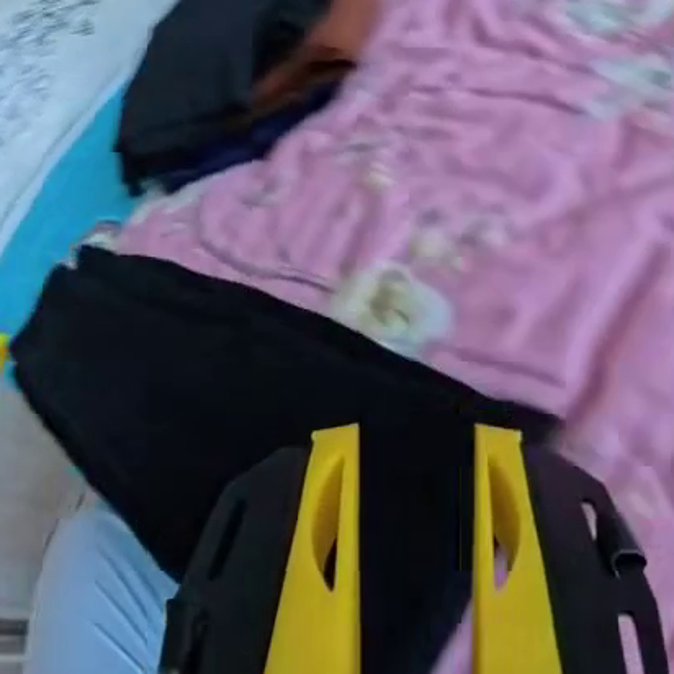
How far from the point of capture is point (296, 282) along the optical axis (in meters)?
0.330

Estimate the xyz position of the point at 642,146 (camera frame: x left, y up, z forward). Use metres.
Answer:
(-0.194, 0.138, 0.255)

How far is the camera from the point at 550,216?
0.255m

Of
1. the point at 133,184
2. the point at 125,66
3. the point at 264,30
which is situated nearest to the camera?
the point at 264,30

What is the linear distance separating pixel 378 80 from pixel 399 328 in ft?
0.916

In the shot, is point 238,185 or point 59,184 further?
point 59,184

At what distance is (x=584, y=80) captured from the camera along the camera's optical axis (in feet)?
0.994

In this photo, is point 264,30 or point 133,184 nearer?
point 264,30

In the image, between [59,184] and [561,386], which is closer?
[561,386]

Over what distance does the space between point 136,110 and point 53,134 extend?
1.619ft

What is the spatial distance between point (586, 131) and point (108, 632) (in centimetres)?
52.3

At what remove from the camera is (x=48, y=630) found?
1.004ft

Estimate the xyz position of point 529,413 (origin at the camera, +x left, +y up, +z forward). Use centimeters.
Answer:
(-9.4, -3.5, 20.9)

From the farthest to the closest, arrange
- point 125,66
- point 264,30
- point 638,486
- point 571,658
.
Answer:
point 125,66 → point 264,30 → point 638,486 → point 571,658

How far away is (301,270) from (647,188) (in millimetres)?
235

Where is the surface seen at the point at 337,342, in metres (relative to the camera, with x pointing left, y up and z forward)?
(0.000, -0.003, 0.275)

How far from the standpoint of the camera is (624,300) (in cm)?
20.9

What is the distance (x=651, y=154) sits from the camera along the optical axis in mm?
248

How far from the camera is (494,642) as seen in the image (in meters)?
0.056

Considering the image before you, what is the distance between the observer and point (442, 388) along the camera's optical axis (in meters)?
0.233

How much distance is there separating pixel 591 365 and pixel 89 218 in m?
0.694

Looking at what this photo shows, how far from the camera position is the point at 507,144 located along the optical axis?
0.301 m

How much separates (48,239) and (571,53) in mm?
772
